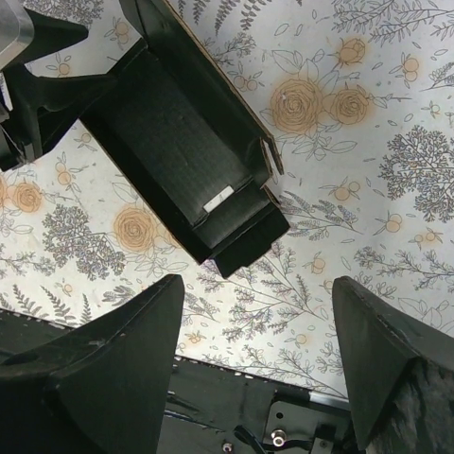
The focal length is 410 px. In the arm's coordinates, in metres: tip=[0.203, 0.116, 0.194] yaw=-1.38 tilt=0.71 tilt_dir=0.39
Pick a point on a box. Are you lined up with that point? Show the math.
Box: at (176, 127)
Spot straight below the gripper: (297, 212)
Error right in the image ≈ -0.100 m
Error up in the image ≈ 0.068 m
Image right, in the arm's axes = (cos(yaw), sin(yaw)) = (cos(-1.38), sin(-1.38)) = (0.190, -0.982)
Image up, in the arm's axes = (-sin(yaw), cos(yaw)) = (0.982, 0.190)
Move = error right × image right + error up × image up = -0.100 × (0.190, -0.982) + 0.068 × (0.982, 0.190) = (0.048, 0.111) m
Goal = tip + move = (0.203, 0.116) + (0.048, 0.111) = (0.251, 0.227) m
Length of the move = √(0.048² + 0.111²) = 0.121 m
Lined up (within 0.02 m)? 0.121 ≥ 0.02, so no
